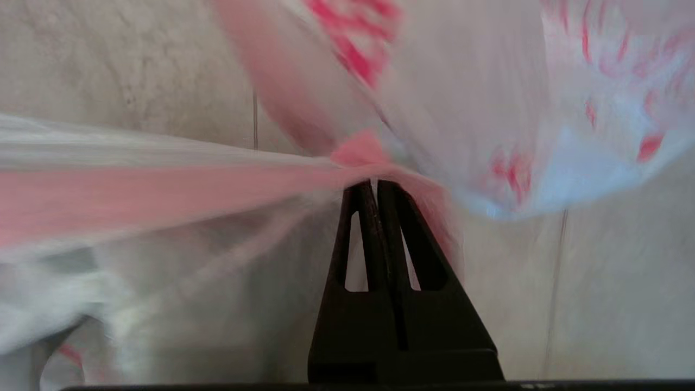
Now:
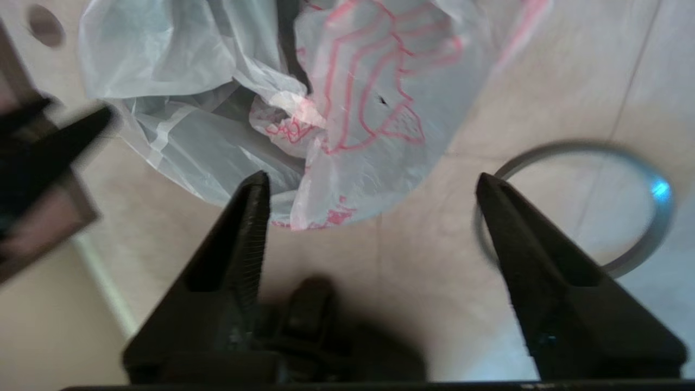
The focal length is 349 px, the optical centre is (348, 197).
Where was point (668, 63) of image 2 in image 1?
[586, 310]
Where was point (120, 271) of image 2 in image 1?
out of view
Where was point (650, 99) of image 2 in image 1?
[578, 347]
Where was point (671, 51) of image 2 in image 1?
[587, 299]
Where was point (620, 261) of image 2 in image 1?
out of view
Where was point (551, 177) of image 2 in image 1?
out of view
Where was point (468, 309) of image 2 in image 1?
out of view
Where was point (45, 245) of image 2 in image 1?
out of view
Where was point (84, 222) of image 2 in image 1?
out of view
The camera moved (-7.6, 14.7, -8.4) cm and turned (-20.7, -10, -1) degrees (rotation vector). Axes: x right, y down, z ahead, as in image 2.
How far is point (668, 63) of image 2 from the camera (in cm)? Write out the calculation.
Match in image 1: (586, 310)
Lens distortion: small
With the camera's turn undone = (586, 310) rotated by (20.7, 10, 1) degrees = (670, 192)
Parallax in y = 192 - 63 = 129 px
Pixels from centre = 192 - 197 = -5 px
Depth = (focal length * move down - pixels from centre * move ahead) / parallax = (349 * 14.7 - (-5) * (-8.4)) / 129 = (5130.3 - 42) / 129 = 5088.3 / 129 = 39.4 cm
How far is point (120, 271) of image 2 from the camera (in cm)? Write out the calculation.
Match in image 1: out of view, so can't triangulate
Depth ≈ 84.9 cm
